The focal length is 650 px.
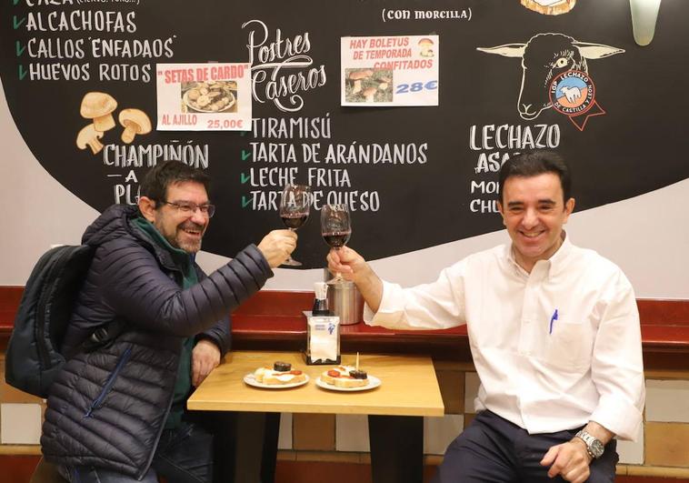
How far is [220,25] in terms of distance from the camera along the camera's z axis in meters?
2.78

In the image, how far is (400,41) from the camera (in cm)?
271

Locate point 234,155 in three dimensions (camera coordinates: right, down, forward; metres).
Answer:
(-0.47, -0.37, 2.83)

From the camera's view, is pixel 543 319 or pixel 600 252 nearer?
pixel 543 319

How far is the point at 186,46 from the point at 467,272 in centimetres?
153

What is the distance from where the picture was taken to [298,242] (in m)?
2.84

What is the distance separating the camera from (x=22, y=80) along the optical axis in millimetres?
2863

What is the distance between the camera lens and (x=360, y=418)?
278cm

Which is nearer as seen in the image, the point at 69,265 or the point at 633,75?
the point at 69,265

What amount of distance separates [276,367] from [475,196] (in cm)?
114

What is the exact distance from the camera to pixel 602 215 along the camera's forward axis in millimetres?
2691

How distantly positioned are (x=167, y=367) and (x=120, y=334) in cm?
19

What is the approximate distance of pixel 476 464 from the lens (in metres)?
2.12

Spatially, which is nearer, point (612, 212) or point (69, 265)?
point (69, 265)

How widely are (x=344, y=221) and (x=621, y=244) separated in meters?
1.20

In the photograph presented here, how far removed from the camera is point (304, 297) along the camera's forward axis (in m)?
2.84

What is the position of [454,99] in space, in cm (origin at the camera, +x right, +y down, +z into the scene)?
(46, -59, 271)

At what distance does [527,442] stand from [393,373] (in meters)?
0.49

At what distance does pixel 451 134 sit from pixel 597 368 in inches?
44.9

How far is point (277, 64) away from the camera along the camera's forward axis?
109 inches

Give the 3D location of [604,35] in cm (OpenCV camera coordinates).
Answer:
(105, -83, 264)
